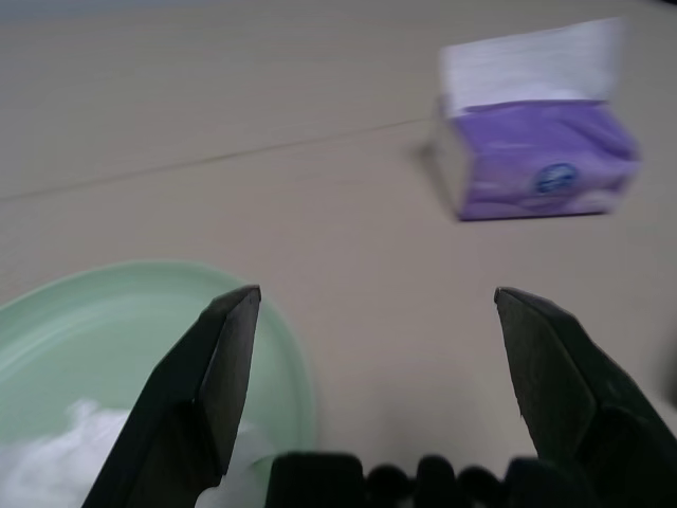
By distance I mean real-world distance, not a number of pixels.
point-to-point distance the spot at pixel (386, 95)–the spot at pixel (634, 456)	0.451 m.
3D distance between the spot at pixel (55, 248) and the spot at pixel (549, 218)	0.361 m.
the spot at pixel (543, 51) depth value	0.281 m.
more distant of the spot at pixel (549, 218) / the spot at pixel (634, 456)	The spot at pixel (549, 218).
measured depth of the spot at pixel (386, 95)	0.464 m.
